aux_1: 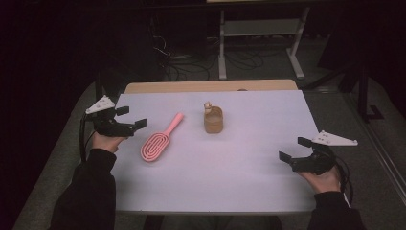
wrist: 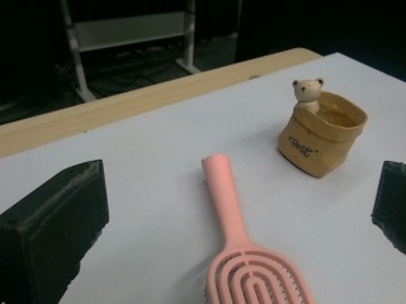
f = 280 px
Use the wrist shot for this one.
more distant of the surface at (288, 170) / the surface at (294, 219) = The surface at (288, 170)
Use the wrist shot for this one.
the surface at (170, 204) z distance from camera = 28 centimeters
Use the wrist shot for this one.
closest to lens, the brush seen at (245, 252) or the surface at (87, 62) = The brush seen at (245, 252)
